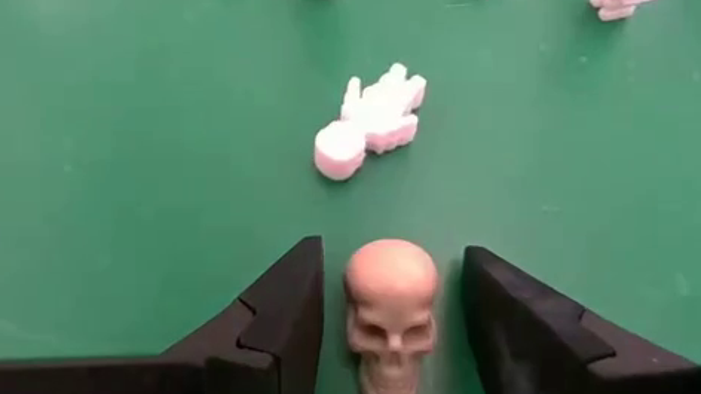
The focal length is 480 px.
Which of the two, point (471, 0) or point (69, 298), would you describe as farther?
point (471, 0)

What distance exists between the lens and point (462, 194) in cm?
11.8

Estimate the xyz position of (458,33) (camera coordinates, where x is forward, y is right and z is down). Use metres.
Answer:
(0.141, 0.032, -0.048)

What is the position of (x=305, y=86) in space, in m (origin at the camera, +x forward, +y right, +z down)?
(0.132, -0.012, -0.030)

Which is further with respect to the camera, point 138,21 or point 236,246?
point 138,21

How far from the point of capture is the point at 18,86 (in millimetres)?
132

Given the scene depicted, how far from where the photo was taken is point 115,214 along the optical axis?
11.6 centimetres

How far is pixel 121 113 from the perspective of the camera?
12.8 cm

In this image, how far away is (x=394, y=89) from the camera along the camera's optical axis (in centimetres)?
12.3

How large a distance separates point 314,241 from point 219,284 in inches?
0.92

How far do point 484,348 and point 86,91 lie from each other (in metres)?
0.12

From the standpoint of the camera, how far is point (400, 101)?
12.2 centimetres

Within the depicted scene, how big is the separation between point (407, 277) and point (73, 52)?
11.5 cm

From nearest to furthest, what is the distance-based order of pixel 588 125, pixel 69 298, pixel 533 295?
pixel 533 295 → pixel 69 298 → pixel 588 125

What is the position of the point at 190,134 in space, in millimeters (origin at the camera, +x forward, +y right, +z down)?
(125, -41, -16)

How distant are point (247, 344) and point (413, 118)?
2.96 inches

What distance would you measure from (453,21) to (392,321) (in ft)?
0.31

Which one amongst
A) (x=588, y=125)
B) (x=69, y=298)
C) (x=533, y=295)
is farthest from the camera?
(x=588, y=125)

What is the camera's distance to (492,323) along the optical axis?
0.282 feet

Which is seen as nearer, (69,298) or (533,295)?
(533,295)

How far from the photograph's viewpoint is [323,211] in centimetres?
11.6

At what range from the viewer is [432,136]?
0.12 meters

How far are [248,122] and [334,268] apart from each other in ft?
0.15
